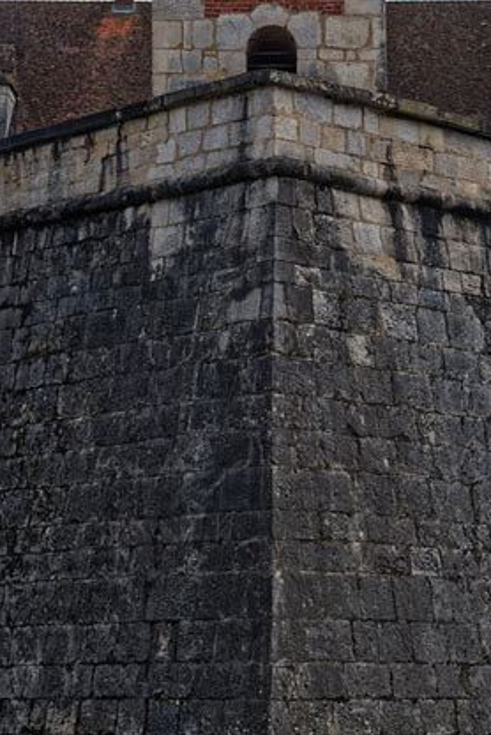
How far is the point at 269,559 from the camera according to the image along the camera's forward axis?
9890mm

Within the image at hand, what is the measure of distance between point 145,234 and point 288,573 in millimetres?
2920

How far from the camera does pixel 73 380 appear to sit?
11.6 m

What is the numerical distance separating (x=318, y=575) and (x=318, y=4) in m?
6.69

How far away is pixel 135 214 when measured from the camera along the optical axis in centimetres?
1170

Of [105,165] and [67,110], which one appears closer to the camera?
[105,165]

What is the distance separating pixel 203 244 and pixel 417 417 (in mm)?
1891

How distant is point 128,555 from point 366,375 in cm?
198

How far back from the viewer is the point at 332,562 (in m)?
10.2

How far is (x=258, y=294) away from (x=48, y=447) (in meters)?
2.10

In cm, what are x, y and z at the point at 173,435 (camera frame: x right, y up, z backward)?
(-47, -45, -1075)

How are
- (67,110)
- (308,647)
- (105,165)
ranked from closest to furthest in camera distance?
(308,647)
(105,165)
(67,110)

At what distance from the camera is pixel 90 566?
1093 cm

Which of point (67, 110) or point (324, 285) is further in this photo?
point (67, 110)

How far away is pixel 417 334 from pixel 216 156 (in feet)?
6.18

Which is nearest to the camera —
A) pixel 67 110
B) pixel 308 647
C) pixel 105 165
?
pixel 308 647

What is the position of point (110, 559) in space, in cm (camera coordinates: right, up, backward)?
(-90, -127, -1083)

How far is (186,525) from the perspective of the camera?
10.4m

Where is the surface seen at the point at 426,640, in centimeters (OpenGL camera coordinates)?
(117, -176, -1053)

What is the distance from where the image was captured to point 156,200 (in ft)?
37.9

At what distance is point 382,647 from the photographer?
33.6 feet

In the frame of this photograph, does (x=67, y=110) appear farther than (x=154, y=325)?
Yes

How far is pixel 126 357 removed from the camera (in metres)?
11.3
